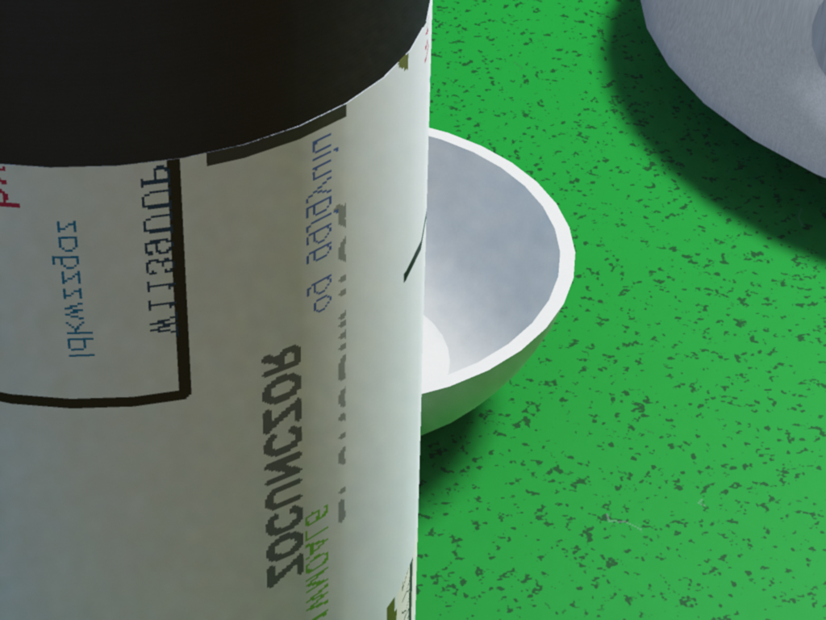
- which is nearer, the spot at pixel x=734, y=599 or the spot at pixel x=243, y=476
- the spot at pixel x=243, y=476
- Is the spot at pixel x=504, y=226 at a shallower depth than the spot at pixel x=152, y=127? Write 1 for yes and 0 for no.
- 0
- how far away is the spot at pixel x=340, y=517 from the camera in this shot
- 0.313 m
